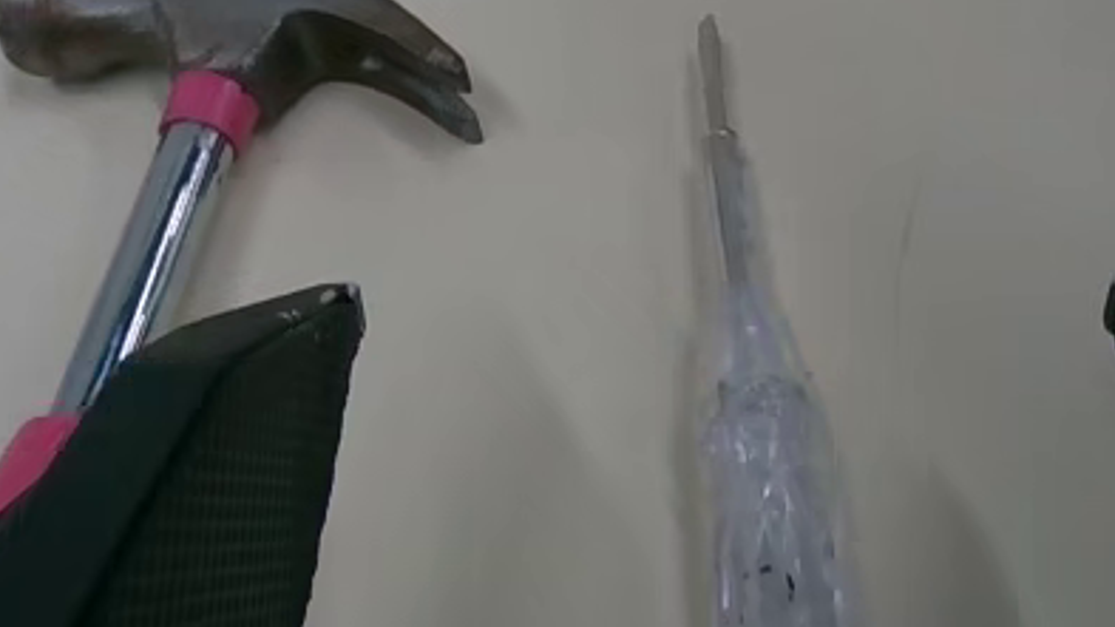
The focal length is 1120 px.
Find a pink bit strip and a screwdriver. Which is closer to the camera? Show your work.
Pink bit strip: at (205, 97), depth ≈ 15.3 cm
Screwdriver: at (778, 608), depth ≈ 11.8 cm
Comparison: 11.8 < 15.3
Closer to the camera: screwdriver
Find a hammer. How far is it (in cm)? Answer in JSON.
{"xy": [248, 24], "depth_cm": 15.7}
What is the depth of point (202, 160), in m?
0.150
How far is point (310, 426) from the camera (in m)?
0.088
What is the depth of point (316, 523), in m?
0.091
